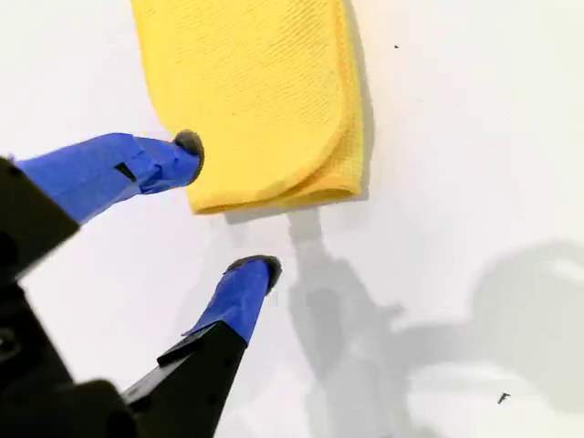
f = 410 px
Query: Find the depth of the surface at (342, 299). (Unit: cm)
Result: 18.8 cm
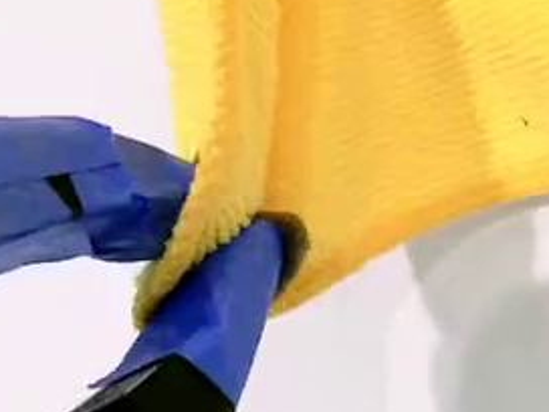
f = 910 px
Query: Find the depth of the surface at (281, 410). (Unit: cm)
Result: 18.4 cm
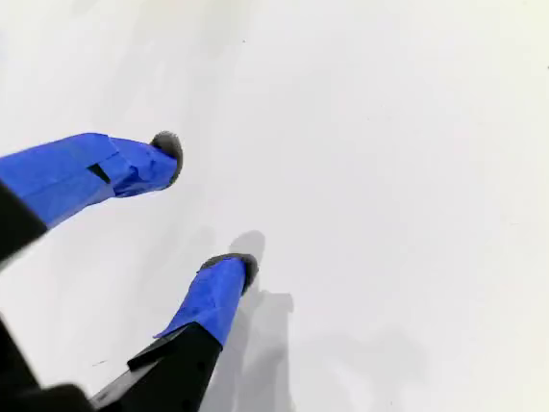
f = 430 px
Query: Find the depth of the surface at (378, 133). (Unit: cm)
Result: 15.0 cm
